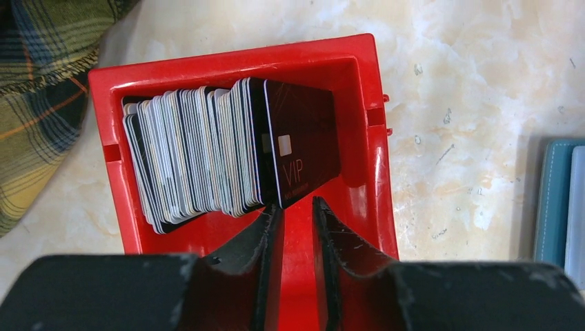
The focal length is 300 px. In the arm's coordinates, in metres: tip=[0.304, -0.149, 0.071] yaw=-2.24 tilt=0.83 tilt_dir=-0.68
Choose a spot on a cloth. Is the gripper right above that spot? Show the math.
Cloth: pixel (52, 29)
Going straight down, the gripper lands at: (296, 190)
Offset right in the picture ≈ -0.125 m
Offset up in the picture ≈ 0.089 m
Picture right, in the arm's axes = (cos(yaw), sin(yaw)) = (cos(-2.24), sin(-2.24)) = (-0.620, -0.784)
Picture up, in the arm's axes = (-sin(yaw), cos(yaw)) = (0.784, -0.620)
Move = offset right × picture right + offset up × picture up = -0.125 × (-0.620, -0.784) + 0.089 × (0.784, -0.620) = (0.147, 0.043) m
New position = tip + move = (0.304, -0.149) + (0.147, 0.043) = (0.451, -0.106) m
Length of the move = √(0.147² + 0.043²) = 0.153 m
Lined up (within 0.02 m)? 0.153 ≥ 0.02, so no
